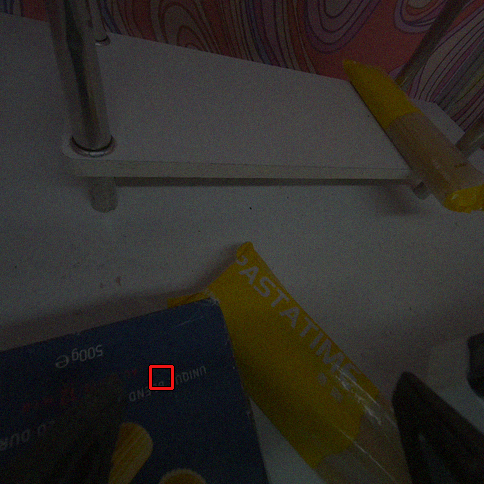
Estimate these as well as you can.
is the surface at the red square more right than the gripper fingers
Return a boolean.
False
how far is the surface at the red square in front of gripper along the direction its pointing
28 mm
